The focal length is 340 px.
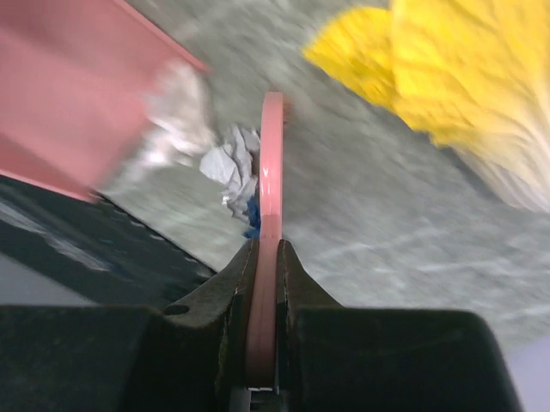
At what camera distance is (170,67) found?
0.23 metres

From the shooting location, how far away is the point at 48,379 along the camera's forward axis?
2.9 centimetres

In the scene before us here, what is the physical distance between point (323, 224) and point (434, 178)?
100 millimetres

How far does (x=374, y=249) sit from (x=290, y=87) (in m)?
0.17

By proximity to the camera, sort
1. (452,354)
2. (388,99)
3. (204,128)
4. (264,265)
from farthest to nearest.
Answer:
(204,128), (388,99), (264,265), (452,354)

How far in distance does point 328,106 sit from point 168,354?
0.23 meters

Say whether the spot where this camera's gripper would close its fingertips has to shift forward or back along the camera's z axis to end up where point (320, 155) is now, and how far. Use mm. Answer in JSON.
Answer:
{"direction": "forward", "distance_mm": 117}

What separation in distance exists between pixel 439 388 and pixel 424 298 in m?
0.36

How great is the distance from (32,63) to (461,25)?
263mm

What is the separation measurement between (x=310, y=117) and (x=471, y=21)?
131 millimetres

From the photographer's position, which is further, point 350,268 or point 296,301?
point 350,268

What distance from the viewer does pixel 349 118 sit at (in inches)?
9.89

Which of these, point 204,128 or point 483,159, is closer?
point 483,159

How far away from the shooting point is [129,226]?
0.30 meters

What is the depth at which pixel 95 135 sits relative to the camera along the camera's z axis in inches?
10.08

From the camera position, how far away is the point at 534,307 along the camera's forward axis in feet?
1.18

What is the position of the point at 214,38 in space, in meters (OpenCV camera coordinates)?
(-0.044, -0.110, 0.222)

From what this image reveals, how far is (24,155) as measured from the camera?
0.26 metres

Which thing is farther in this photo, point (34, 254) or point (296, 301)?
point (34, 254)

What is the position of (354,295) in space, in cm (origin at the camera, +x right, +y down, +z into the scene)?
(7.5, 9.4, 34.7)

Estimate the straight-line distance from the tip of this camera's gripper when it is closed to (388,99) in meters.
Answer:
0.10

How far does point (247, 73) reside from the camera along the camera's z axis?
0.769 feet

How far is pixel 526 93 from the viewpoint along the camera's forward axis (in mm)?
158

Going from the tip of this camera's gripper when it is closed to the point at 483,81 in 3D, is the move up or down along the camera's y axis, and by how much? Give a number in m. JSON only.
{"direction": "up", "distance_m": 0.074}

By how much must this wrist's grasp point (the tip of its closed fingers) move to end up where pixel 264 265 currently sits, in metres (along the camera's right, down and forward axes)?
(-0.001, 0.002, -0.034)

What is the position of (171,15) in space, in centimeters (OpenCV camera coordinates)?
(-7.1, -12.2, 21.5)

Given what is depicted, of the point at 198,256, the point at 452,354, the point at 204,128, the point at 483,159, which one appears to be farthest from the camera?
the point at 198,256
